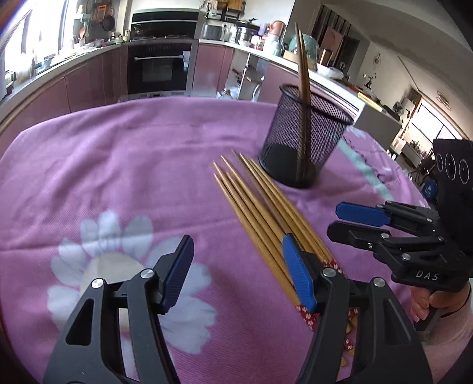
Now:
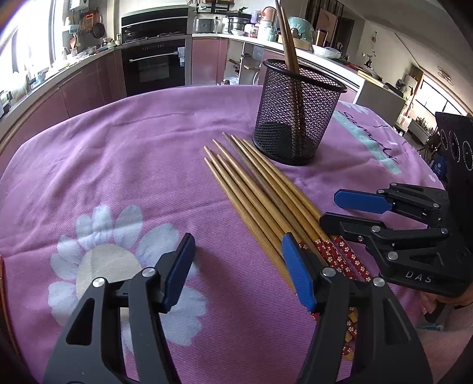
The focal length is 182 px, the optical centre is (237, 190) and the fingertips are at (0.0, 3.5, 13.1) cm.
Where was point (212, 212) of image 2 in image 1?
[222, 229]
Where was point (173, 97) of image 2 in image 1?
[183, 106]
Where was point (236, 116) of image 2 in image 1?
[244, 133]
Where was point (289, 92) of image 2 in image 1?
[300, 119]
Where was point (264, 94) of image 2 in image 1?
[276, 117]
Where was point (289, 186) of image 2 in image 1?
[292, 208]
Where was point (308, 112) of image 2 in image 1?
[315, 141]
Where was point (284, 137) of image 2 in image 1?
[289, 160]
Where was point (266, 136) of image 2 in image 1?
[273, 158]
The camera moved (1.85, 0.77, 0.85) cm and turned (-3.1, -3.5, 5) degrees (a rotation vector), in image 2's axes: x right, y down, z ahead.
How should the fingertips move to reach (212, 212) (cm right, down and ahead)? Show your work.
Same point in image 1: (222, 229)
Lens distortion: small
With the camera's turn undone = (222, 229) rotated by (3.1, 3.5, -5) degrees = (236, 219)
Disparity in x = 236 − 212 = 24 px
Pixels from centre = 236 − 237 = -1 px
Depth = (focal length × move right − pixels from centre × move ahead) / disparity = (182 × 1.85 − (-1) × 0.85) / 24 = (336.7 − (-0.85)) / 24 = 337.55 / 24 = 14.1 cm
Right of the camera = (x − centre x) × depth / focal length = (212 − 237) × 14.1 / 182 = -1.9 cm
Down from the camera = (y − centre y) × depth / focal length = (212 − 190) × 14.1 / 182 = 1.7 cm
Offset = (right, down, depth) − fingertips = (-1.9, 1.7, 14.1) − (0.0, 3.5, 13.1) = (-1.9, -1.8, 1.0) cm
Would the fingertips close on that exact spot? maybe
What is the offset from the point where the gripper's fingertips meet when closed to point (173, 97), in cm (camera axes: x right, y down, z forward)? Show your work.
Same point in image 1: (183, 106)
Lens distortion: too large to triangulate
Estimated depth ≈ 25.3 cm
Right of the camera ≈ -10.4 cm
Down from the camera ≈ -15.2 cm
Offset = (right, down, depth) − fingertips = (-10.4, -15.2, 25.3) − (0.0, 3.5, 13.1) = (-10.4, -18.7, 12.2) cm
Would the fingertips close on that exact spot? no
